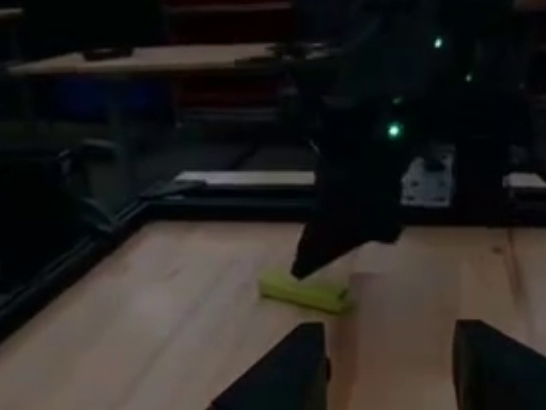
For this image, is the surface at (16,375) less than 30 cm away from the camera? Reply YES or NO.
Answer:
NO
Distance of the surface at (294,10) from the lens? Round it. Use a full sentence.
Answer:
The surface at (294,10) has a depth from the camera of 320 cm.
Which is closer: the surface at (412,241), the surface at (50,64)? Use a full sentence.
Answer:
Measured from the camera, the closer of the surface at (412,241) and the surface at (50,64) is the surface at (412,241).
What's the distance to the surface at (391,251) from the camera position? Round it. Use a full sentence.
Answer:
The surface at (391,251) lies at roughly 60 cm from the camera.
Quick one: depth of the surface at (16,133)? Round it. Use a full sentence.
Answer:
The z-distance from the camera to the surface at (16,133) is 387 cm.
